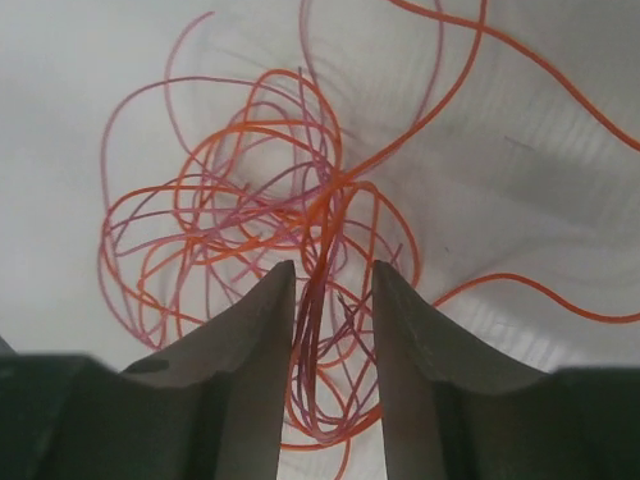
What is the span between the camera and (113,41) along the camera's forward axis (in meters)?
0.258

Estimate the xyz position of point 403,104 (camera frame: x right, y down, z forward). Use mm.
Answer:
(30, -49, 176)

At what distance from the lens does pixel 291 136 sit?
206mm

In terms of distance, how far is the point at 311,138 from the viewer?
0.200 m

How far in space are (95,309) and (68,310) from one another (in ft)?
0.101

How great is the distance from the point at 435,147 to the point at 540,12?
0.172 feet

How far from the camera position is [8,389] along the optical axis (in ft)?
0.109

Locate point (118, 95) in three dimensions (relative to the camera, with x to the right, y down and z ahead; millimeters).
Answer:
(-106, -76, 262)

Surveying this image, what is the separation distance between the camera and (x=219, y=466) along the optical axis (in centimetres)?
6.1

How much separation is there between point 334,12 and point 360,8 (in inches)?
0.43

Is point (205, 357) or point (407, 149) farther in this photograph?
point (407, 149)

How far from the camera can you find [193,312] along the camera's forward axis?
25.7 centimetres

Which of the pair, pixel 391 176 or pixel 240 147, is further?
pixel 240 147

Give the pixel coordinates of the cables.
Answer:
(309, 183)

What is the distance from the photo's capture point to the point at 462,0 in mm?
159

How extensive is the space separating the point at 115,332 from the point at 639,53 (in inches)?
11.32

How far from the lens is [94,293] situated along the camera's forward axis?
0.306 meters

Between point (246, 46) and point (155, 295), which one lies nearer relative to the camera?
point (246, 46)
